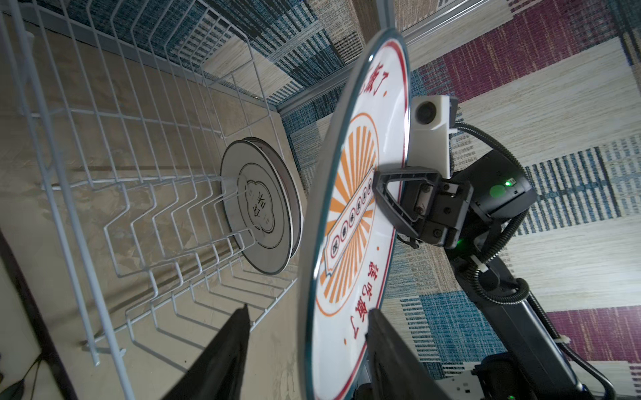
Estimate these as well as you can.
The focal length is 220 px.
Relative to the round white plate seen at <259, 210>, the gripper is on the right.
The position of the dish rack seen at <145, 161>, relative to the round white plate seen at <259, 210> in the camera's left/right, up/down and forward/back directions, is 15.1 cm to the left, 6.7 cm up and 3.9 cm back.
